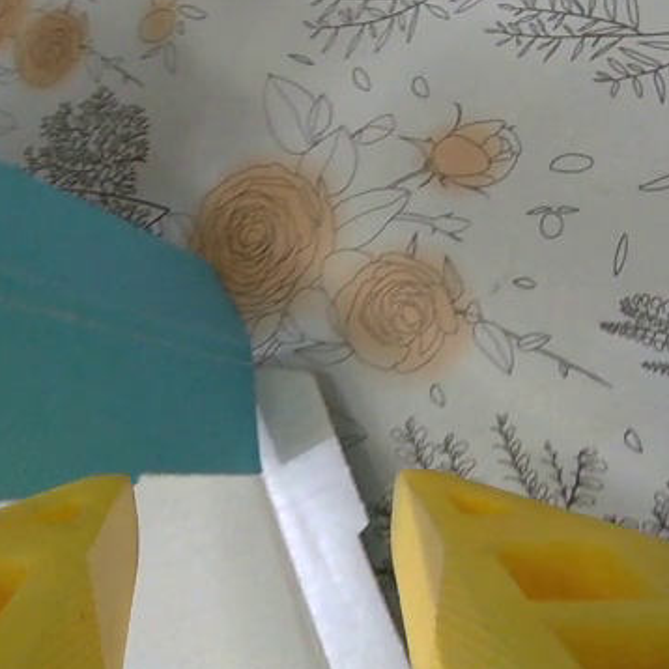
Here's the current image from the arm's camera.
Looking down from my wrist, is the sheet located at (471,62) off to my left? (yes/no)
no

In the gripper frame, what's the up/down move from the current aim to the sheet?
up by 0.035 m

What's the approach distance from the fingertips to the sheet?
0.101 m

